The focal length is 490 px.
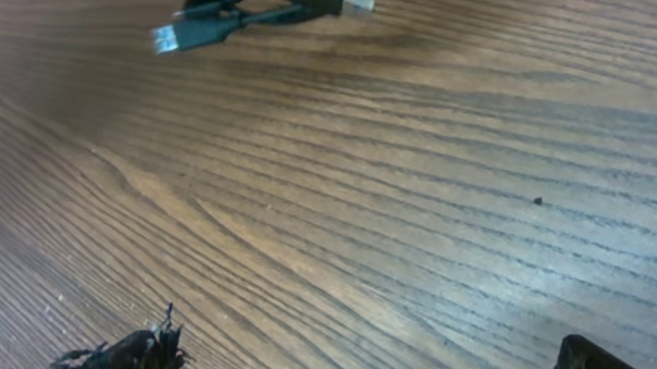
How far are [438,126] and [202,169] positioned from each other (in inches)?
5.12

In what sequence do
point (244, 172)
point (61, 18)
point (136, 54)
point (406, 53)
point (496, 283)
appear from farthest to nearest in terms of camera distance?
point (61, 18) → point (136, 54) → point (244, 172) → point (406, 53) → point (496, 283)

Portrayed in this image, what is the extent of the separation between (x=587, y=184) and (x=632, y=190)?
0.64 inches

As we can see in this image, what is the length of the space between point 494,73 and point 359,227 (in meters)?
0.094

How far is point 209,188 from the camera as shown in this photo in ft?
0.866

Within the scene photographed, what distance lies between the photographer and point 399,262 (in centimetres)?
20.9

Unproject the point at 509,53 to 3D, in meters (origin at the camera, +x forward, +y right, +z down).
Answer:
(0.215, 0.083, -0.060)

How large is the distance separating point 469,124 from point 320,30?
0.101m

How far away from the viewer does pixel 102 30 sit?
0.342 metres

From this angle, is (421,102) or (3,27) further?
(3,27)

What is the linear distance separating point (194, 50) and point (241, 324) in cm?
16.6

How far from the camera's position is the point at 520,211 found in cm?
19.4

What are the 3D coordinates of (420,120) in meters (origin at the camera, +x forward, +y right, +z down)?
(0.224, 0.043, -0.030)

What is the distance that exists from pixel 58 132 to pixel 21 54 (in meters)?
0.090

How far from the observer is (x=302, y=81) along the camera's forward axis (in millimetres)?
258

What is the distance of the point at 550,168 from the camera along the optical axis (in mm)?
193

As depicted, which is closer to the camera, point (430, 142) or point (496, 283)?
point (496, 283)

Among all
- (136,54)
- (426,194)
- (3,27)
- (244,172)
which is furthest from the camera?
(3,27)

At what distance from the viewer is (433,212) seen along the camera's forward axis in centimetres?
20.9

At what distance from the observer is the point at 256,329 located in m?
0.229

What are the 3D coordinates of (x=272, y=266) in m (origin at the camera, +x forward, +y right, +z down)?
(0.235, -0.026, 0.039)

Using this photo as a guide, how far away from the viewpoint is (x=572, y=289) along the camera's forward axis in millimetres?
178

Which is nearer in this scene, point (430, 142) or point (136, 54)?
point (430, 142)
